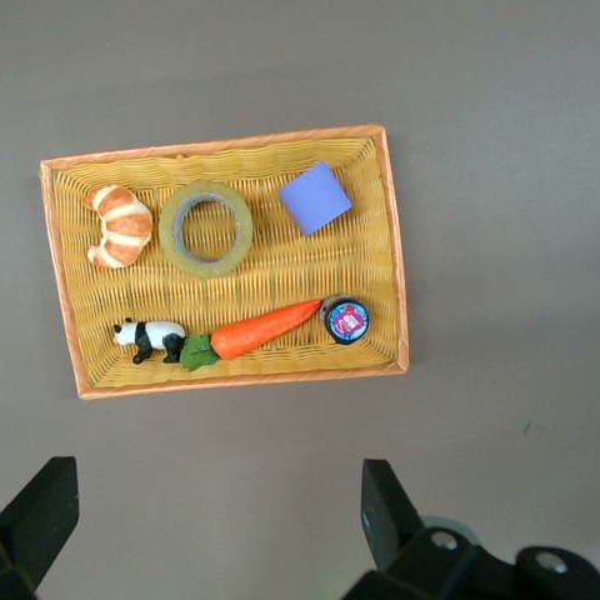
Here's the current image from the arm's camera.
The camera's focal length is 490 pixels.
For the fingertips to be even with the tape at (x=198, y=193), the arm must advance 408 mm.
Lining up the fingers on the tape at (x=198, y=193) means moving them 50 mm left and 156 mm up.
